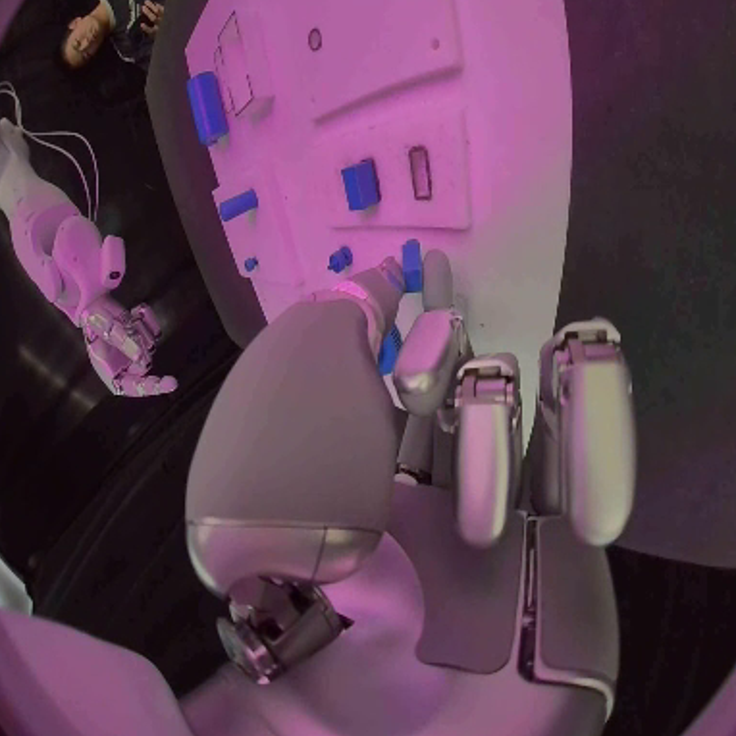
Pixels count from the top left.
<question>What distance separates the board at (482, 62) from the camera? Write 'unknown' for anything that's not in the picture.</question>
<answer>Its depth is about 8 cm.</answer>
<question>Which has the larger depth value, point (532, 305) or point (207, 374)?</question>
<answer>The more distant is point (207, 374).</answer>
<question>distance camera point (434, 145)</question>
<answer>Looks like 11 cm.</answer>
